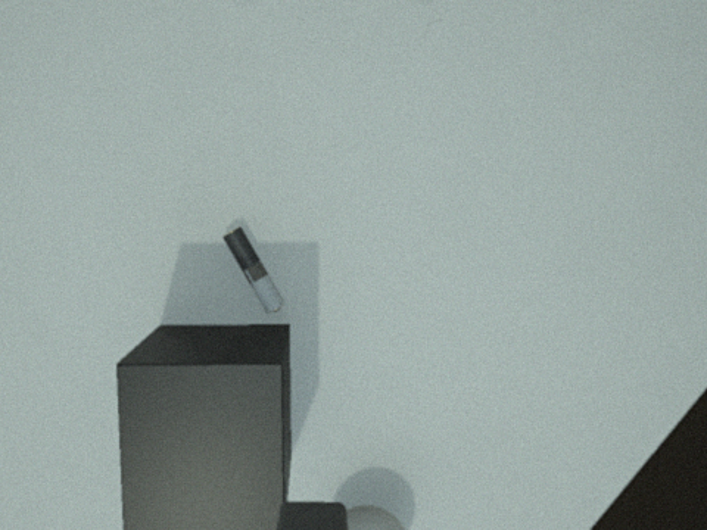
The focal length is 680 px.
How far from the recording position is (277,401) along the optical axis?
267mm

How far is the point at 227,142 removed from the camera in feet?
1.083

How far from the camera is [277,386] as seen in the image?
26.6 centimetres

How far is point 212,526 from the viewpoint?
0.271 metres

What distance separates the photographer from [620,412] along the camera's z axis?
35.7 cm

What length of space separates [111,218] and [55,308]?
0.054 metres

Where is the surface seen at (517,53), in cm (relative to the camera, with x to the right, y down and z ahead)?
(7.9, -10.2, 33.3)

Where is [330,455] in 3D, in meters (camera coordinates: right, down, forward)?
(-0.012, 0.099, 0.351)

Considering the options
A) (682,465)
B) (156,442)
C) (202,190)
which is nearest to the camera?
(156,442)

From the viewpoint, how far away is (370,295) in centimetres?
34.3

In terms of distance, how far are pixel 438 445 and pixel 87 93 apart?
0.249 metres

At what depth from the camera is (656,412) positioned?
358 millimetres

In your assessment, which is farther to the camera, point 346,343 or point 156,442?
point 346,343

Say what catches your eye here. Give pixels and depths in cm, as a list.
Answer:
- box (205, 427): 26.6 cm
- battery (254, 270): 32.8 cm

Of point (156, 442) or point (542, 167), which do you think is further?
point (542, 167)

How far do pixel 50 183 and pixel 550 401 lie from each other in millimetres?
274

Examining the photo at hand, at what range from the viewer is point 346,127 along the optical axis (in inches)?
13.10

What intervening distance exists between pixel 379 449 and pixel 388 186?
0.444 ft
